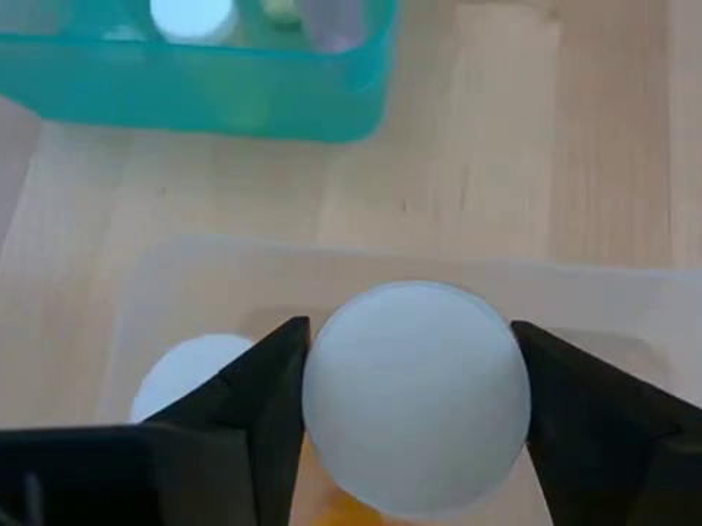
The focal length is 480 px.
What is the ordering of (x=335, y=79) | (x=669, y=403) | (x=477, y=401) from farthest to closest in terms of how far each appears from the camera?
(x=335, y=79)
(x=477, y=401)
(x=669, y=403)

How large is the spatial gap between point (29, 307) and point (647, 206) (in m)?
0.27

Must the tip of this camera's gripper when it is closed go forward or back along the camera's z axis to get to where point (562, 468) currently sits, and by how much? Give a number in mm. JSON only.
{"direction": "back", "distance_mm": 28}

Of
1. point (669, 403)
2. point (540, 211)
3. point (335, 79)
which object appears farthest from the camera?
point (540, 211)

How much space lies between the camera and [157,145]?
0.749 ft

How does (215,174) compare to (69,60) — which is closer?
(69,60)

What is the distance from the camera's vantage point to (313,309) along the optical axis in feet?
0.65

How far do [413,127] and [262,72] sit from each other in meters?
0.08

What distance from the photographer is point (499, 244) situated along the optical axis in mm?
196

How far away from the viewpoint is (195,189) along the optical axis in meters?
0.22

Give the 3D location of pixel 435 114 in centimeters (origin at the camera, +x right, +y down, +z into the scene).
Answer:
(3.9, -6.8, 21.7)

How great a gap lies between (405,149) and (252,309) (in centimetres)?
9.7

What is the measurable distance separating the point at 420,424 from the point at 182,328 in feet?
0.44

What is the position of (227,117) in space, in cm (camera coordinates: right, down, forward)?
(-5.2, -6.1, 20.3)

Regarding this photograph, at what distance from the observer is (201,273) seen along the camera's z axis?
207 millimetres

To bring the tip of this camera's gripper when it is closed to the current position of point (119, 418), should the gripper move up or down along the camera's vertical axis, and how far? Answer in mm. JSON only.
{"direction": "down", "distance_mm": 43}

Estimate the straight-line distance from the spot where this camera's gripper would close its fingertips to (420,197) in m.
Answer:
0.11

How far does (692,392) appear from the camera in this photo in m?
0.17

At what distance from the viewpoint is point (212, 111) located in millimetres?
198

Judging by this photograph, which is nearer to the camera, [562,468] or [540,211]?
[562,468]

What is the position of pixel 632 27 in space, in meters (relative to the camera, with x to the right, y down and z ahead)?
(0.134, -0.113, 0.218)

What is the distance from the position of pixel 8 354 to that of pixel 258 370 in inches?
7.19

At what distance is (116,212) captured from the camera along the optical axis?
220mm

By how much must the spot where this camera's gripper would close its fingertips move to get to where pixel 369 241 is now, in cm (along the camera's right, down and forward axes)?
(-0.7, -2.9, 9.4)

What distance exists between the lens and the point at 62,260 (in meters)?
0.22

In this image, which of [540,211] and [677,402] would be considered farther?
[540,211]

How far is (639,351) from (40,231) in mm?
263
